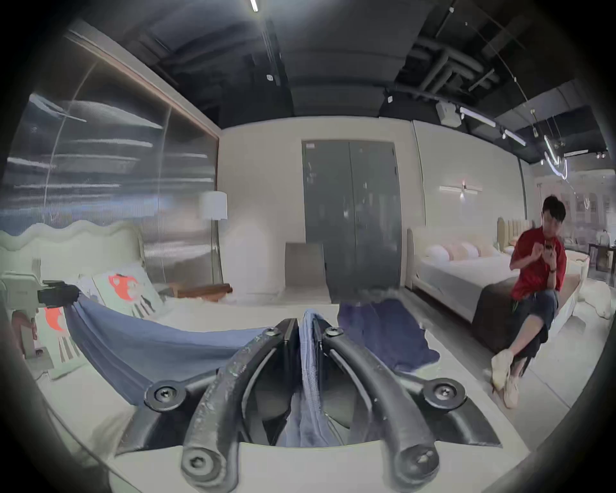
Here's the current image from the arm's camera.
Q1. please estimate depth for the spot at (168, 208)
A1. approximately 1.56m

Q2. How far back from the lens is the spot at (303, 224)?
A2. approximately 2.55m

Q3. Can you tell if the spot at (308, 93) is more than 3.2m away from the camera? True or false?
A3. false

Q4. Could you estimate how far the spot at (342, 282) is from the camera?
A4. approximately 2.64m

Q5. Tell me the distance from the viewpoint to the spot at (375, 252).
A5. approximately 2.57m

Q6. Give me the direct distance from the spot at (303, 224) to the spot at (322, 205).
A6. approximately 0.38m

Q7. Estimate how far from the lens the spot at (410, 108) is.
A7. approximately 2.26m

